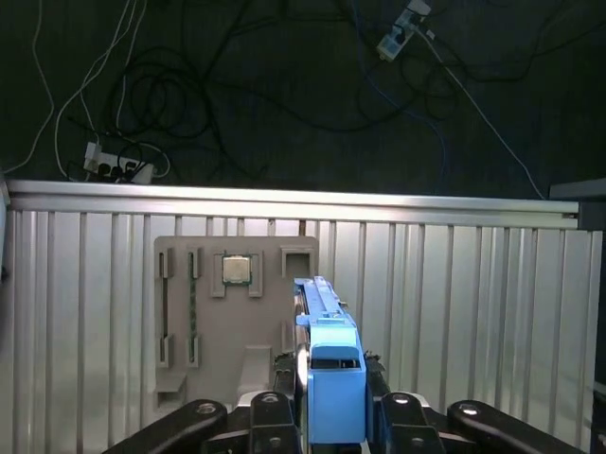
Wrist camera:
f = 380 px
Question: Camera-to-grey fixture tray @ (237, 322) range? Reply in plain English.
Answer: 1.6 ft.

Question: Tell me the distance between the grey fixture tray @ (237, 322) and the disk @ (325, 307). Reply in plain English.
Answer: ~1.1 ft

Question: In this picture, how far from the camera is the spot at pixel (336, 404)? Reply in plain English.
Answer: Depth: 0.4 ft.

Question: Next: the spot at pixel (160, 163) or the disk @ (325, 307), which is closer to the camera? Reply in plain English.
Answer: The disk @ (325, 307).

